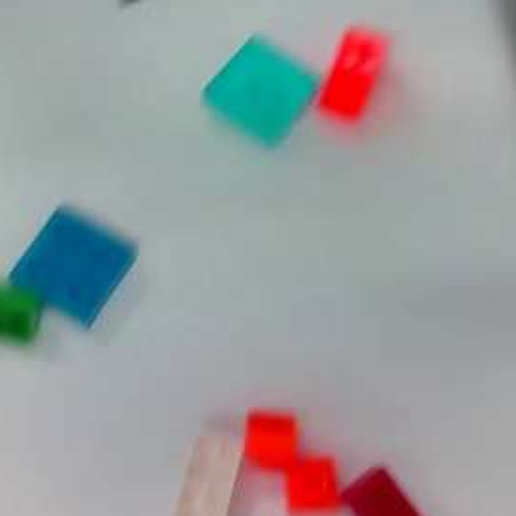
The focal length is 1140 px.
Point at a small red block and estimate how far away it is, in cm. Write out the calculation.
Position in the image: (315, 475)
Endpoints: (310, 460), (313, 511)
Span in the image = √((313 − 310)² + (511 − 460)²) = 51 px
True span ≈ 1.4 cm
Depth = focal length × true span / span in the image = 1140 × 1.4 / 51 = 31.3 cm
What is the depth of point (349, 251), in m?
0.39
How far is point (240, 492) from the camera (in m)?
0.35
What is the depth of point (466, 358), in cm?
36.9
